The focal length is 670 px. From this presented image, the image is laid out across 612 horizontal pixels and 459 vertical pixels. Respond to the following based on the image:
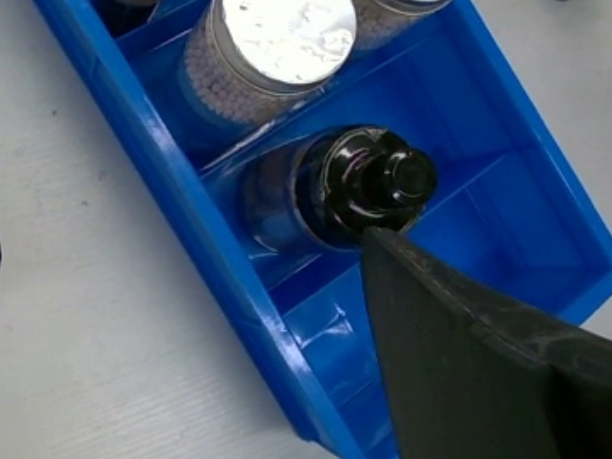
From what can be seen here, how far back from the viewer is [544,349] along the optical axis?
0.282 ft

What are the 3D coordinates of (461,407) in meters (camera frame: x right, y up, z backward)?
(0.021, -0.024, -0.098)

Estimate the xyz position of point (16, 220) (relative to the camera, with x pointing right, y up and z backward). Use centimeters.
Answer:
(-16.1, 0.4, -35.4)

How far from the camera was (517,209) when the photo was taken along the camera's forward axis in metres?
0.432

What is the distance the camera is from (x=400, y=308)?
0.418 ft

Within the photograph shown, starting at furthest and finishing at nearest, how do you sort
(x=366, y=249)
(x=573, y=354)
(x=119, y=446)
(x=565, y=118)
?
(x=565, y=118) > (x=119, y=446) > (x=366, y=249) > (x=573, y=354)

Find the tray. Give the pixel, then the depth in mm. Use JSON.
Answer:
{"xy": [502, 160], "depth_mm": 417}

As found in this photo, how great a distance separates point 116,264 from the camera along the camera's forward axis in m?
0.375

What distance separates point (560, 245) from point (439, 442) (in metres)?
0.341

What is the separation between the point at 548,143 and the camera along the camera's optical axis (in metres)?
0.390

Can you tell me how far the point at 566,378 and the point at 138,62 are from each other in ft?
1.114

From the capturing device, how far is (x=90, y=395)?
366 mm

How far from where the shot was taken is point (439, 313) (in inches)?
4.16

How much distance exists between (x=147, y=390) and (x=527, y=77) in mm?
341

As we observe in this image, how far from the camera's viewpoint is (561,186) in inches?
15.55

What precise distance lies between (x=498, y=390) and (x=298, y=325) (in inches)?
12.93

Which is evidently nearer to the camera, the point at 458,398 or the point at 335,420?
the point at 458,398

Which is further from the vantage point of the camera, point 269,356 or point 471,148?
point 471,148
